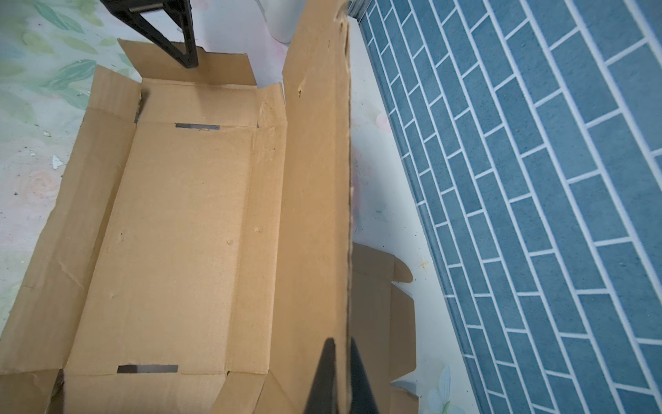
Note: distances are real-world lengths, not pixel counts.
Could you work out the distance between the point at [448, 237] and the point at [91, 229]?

My estimate is 0.598 meters.

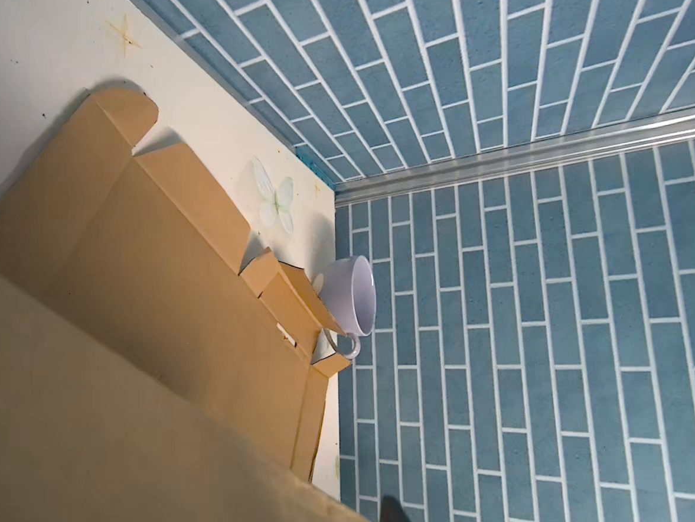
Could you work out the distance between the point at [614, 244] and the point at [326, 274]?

My estimate is 0.446 meters.

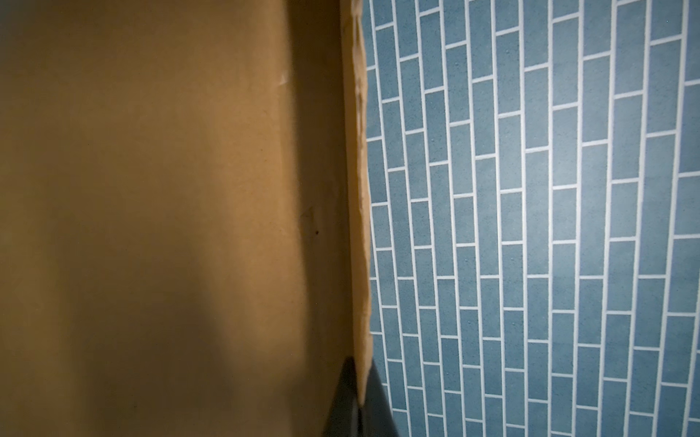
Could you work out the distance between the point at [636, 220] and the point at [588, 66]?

My estimate is 0.249 meters.

